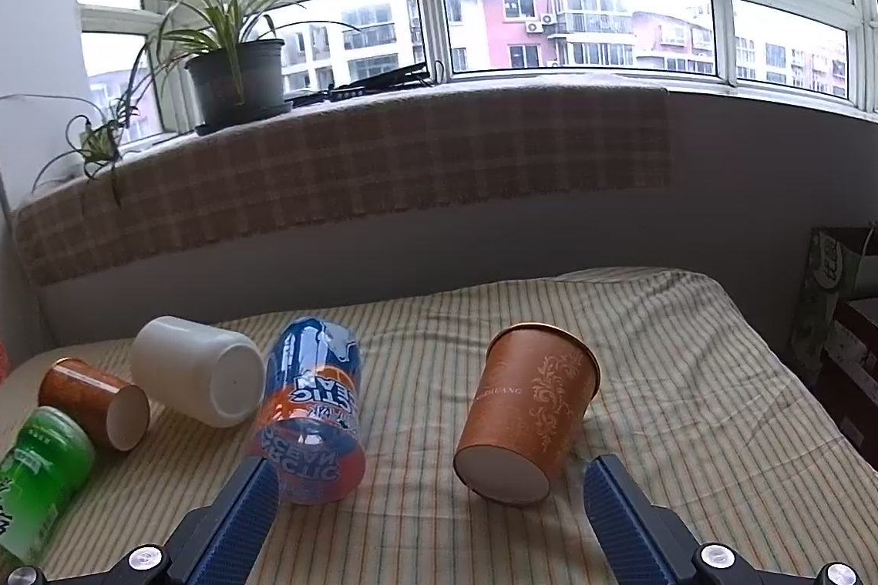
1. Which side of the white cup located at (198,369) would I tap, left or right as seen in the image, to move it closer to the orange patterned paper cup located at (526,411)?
left
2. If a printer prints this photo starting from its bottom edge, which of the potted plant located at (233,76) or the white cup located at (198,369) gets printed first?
the white cup
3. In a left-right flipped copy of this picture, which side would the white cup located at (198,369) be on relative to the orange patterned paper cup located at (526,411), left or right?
right
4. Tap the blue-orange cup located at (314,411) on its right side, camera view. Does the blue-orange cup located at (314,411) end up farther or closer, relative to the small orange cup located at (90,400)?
closer
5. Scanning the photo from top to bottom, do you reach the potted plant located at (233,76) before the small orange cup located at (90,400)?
yes
